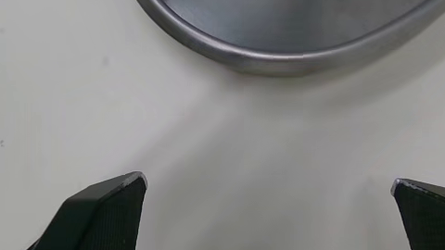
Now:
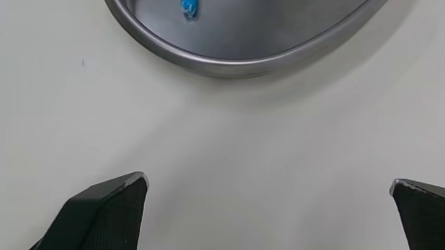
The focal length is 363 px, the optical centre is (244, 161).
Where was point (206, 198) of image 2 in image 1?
[245, 227]
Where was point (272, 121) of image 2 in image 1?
[330, 130]
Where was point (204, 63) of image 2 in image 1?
[245, 56]
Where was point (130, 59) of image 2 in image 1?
[157, 54]
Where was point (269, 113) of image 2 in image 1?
[326, 119]
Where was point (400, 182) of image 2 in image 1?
on the gripper
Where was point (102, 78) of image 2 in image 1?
[124, 77]
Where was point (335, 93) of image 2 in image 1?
[412, 93]
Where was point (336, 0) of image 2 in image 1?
out of view
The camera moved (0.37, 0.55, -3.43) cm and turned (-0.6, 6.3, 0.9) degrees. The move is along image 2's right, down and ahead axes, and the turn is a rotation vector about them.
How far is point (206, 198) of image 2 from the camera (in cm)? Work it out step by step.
In image 1: (245, 227)
Lens distortion: small
With the camera's turn undone = (245, 227) rotated by (0.6, -6.3, -0.9) degrees = (206, 224)
Disparity in y = 224 - 198 = 26 px
Pixels from centre = 224 - 161 = 63 px
Depth = (focal length · move down - pixels from centre · move ahead) / disparity = (363 · 0.55 - 63 · (-3.43)) / 26 = (199.65 - (-216.09)) / 26 = 415.74 / 26 = 16.0 cm
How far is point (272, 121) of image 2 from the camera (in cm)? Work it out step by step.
In image 1: (330, 130)
Lens distortion: small
With the camera's turn undone = (330, 130) rotated by (0.6, -6.3, -0.9) degrees = (288, 126)
Disparity in x = 288 - 272 = 16 px
Pixels from centre = 288 - 244 = 44 px
Depth = (focal length · move right - pixels from centre · move ahead) / disparity = (363 · 0.37 - 44 · (-3.43)) / 16 = (134.31 - (-150.92)) / 16 = 285.23 / 16 = 17.8 cm
